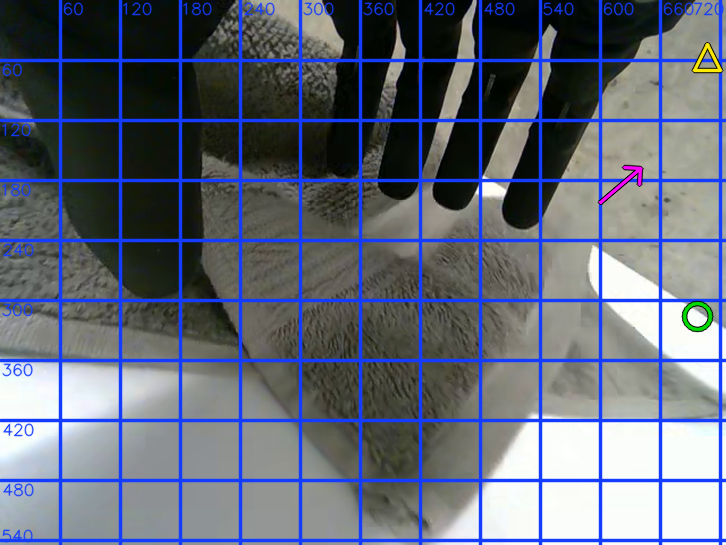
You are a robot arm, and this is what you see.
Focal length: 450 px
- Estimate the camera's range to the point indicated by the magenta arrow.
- 463 millimeters
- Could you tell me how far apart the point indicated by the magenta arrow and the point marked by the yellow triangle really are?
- 111 millimeters
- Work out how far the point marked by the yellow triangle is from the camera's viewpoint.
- 419 millimeters
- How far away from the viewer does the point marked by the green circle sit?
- 429 millimeters
